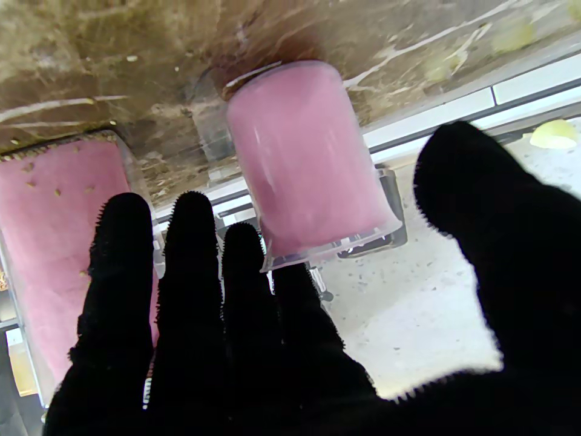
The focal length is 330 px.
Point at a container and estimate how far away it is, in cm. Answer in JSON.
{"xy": [325, 214], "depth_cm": 12.7}
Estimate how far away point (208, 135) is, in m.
0.200
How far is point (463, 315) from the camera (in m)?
0.430
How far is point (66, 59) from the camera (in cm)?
9.4
